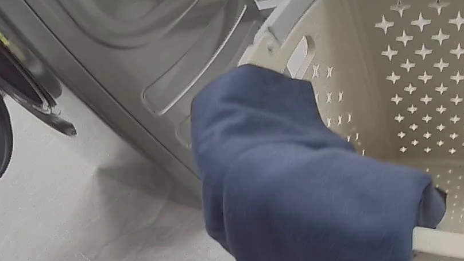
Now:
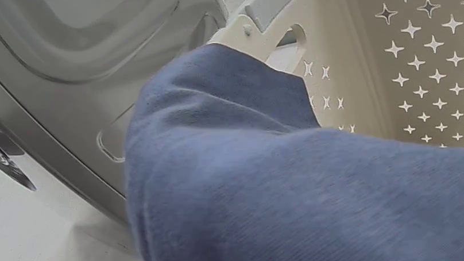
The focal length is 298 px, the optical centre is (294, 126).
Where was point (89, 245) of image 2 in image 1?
[111, 187]
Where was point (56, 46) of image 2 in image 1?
[110, 18]
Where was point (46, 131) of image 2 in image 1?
[101, 89]
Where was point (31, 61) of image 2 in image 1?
[90, 30]
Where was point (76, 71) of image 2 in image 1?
[126, 39]
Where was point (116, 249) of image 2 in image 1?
[139, 190]
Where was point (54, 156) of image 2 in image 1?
[105, 109]
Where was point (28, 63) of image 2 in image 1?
[87, 32]
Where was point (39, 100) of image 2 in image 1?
[96, 63]
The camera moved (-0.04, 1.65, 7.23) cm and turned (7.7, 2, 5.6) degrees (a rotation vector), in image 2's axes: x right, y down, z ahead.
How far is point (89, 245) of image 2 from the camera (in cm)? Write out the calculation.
Same point in image 1: (111, 187)
Lens distortion: too large to triangulate
Depth by eye ≈ 62.7 cm
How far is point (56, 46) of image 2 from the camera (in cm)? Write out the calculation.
Same point in image 1: (110, 18)
Lens distortion: too large to triangulate
Depth by eye ≈ 25.5 cm
